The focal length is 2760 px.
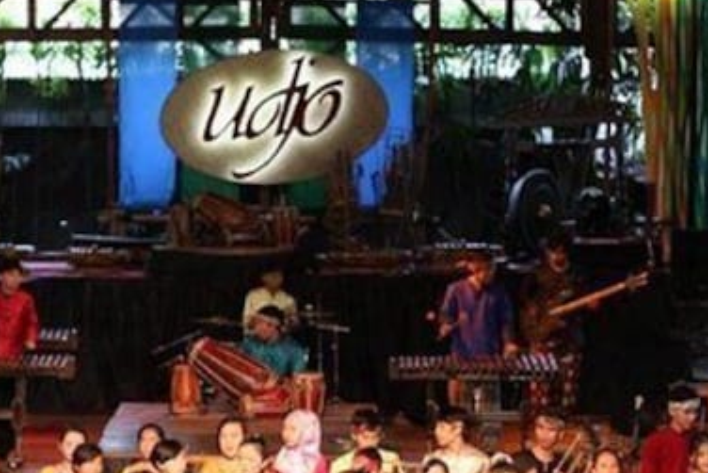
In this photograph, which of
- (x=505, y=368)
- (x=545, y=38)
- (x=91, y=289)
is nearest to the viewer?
(x=505, y=368)

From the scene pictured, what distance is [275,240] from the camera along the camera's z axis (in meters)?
18.9

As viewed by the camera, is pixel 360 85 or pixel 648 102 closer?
pixel 360 85

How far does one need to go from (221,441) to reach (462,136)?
10.8 m

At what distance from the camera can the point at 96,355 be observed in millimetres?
19306

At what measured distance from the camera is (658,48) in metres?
22.7

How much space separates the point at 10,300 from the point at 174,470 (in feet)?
13.0

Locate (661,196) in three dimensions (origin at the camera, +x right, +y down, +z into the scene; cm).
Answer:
(249, -32, 2247)

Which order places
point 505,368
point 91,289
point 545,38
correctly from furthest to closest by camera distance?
point 545,38 > point 91,289 > point 505,368

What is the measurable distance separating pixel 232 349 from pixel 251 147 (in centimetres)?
271

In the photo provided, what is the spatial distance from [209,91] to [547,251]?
8.62ft

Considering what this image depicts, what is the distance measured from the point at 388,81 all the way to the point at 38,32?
2.97 metres

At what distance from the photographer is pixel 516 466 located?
13.0 meters

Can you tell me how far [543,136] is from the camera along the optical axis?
22.9 meters

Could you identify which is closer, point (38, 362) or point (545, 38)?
point (38, 362)

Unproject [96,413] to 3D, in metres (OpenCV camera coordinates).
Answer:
(-1.80, 1.24, 19.25)

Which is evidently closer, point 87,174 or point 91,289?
point 91,289

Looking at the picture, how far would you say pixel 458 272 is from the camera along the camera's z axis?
1929 cm

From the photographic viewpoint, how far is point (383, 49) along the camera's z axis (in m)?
23.0

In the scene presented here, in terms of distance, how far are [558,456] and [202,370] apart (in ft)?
10.2

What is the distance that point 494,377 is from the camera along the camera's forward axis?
16186mm

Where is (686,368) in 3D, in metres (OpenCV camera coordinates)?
(2.19, 0.87, 18.30)

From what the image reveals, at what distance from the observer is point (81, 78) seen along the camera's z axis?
24.3m
